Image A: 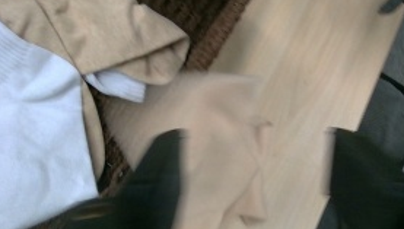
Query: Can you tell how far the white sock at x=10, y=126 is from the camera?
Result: Looks like 23.6 cm.
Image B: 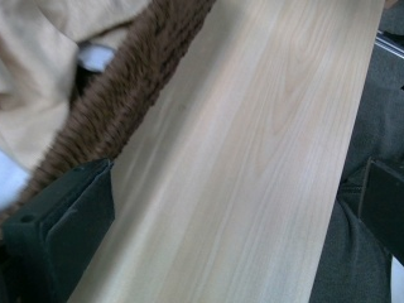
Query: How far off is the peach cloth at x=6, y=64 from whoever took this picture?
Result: Looks like 16.5 cm.
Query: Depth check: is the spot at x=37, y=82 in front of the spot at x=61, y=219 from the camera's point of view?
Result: No
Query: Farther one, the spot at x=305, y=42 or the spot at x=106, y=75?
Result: The spot at x=305, y=42, it's more distant.
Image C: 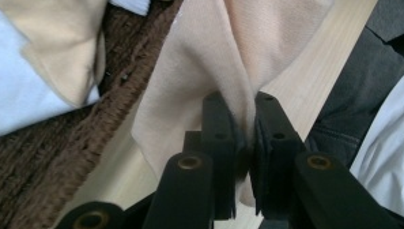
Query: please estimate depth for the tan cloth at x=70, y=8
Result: 20.3 cm.
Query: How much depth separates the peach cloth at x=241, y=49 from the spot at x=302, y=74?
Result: 21.2 cm farther.
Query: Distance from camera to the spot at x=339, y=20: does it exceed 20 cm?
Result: Yes
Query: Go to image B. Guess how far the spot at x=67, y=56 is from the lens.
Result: That's 18.4 cm.
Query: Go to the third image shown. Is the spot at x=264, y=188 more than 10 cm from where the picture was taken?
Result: No
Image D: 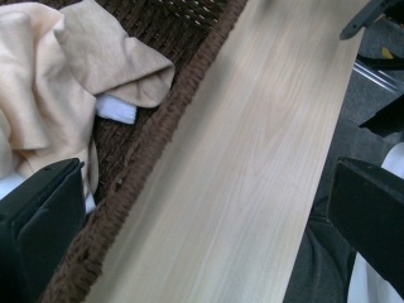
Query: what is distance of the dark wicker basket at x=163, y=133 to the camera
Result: Depth: 14.1 cm.
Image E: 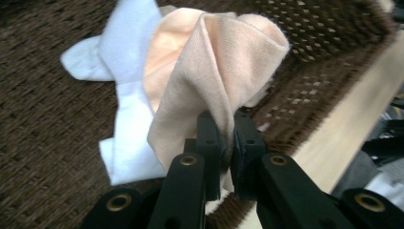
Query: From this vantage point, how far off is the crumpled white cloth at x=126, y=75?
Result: The depth is 20.4 cm.
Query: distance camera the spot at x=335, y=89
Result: The spot at x=335, y=89 sits about 17.4 cm away.
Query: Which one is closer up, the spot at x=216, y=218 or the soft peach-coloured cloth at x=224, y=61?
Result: That would be the soft peach-coloured cloth at x=224, y=61.
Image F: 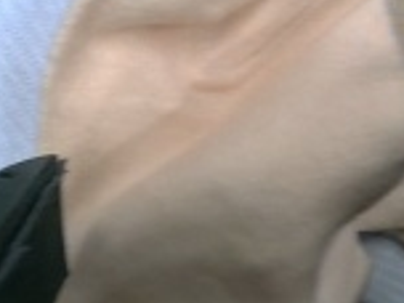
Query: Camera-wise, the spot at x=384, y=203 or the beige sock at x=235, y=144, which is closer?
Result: The beige sock at x=235, y=144, it seems.
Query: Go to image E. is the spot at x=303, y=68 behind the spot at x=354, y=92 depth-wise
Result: No
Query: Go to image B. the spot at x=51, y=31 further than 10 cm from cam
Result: Yes
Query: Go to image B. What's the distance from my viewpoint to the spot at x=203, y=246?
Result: It's 19.9 cm away.
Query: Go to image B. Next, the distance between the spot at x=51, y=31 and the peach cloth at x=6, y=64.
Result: ~3.4 cm
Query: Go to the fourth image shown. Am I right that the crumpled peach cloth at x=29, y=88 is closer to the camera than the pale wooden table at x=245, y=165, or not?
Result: Yes
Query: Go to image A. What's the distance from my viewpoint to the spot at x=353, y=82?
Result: Roughly 32.4 cm.
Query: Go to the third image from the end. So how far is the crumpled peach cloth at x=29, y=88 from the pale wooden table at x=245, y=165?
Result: Straight line: 19.8 cm.
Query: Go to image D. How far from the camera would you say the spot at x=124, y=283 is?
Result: I'd say 21.6 cm.
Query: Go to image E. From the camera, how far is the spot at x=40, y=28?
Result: Roughly 20.0 cm.
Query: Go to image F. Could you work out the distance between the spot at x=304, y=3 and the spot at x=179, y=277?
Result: Around 6.1 cm.
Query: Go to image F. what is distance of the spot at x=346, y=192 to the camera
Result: Somewhere near 10.2 cm.
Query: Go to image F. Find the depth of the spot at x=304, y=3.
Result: Approximately 11.9 cm.
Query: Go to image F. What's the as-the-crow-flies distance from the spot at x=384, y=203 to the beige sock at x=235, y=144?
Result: roughly 5.6 cm
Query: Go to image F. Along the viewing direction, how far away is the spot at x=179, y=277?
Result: 10.9 cm or so.
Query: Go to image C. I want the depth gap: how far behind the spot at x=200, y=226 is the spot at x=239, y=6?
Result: That's about 3.1 cm.
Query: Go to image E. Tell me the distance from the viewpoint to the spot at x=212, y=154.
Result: Close to 7.8 cm.
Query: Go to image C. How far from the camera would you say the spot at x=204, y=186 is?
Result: 6.5 cm from the camera.
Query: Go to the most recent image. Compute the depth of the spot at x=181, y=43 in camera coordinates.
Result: Around 12.0 cm.
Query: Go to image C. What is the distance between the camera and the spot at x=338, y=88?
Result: Approximately 38.6 cm.
